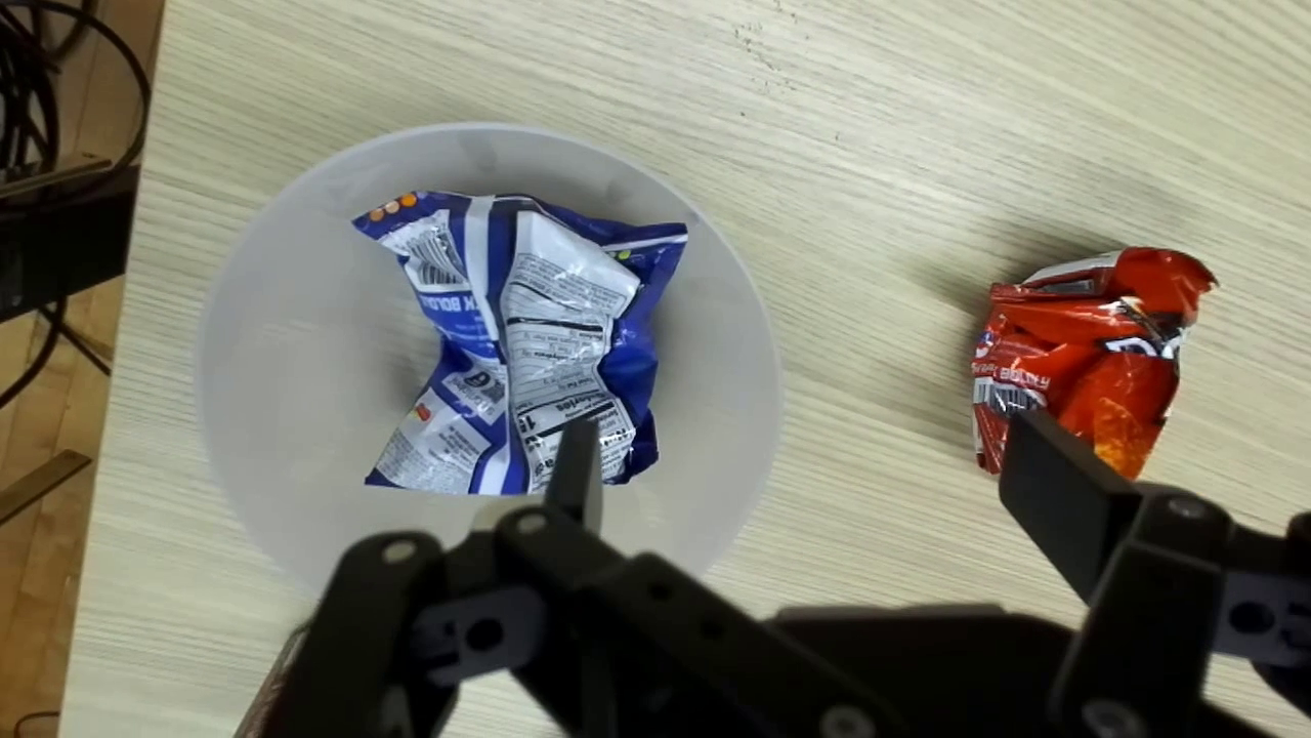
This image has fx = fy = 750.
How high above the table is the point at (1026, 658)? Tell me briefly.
Its height is 10.5 inches.
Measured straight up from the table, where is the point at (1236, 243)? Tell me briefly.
It's 0.0 inches up.
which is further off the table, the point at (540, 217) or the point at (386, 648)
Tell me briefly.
It's the point at (386, 648).
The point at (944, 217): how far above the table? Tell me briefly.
Its height is 0.0 inches.
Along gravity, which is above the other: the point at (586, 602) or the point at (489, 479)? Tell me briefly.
The point at (586, 602) is higher.
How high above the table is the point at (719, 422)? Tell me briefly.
It's 1.9 inches up.
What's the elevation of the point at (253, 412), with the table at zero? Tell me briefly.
It's 2.4 inches up.
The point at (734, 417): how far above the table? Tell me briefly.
It's 2.2 inches up.
